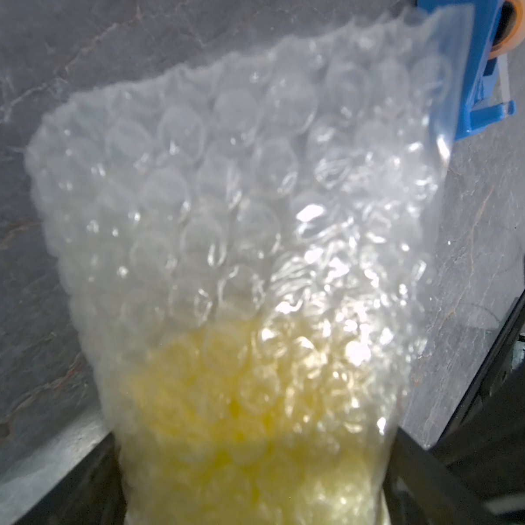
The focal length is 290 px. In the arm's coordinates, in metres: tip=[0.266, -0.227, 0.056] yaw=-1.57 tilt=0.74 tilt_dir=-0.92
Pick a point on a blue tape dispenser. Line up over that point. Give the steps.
Blue tape dispenser: at (482, 67)
Going straight down, the gripper lands at: (193, 380)
Error right in the picture ≈ 0.211 m
Error up in the picture ≈ 0.179 m
Picture right, in the arm's axes = (cos(yaw), sin(yaw)) = (cos(-1.57), sin(-1.57)) = (0.001, -1.000)
Picture up, in the arm's axes = (-sin(yaw), cos(yaw)) = (1.000, 0.001)
Move = error right × picture right + error up × picture up = 0.211 × (0.001, -1.000) + 0.179 × (1.000, 0.001) = (0.179, -0.211) m
Goal = tip + move = (0.266, -0.227) + (0.179, -0.211) = (0.445, -0.438) m
Length of the move = √(0.179² + (-0.211)²) = 0.277 m
Lined up before the move (within 0.02 m)? 0.277 ≥ 0.02, so no
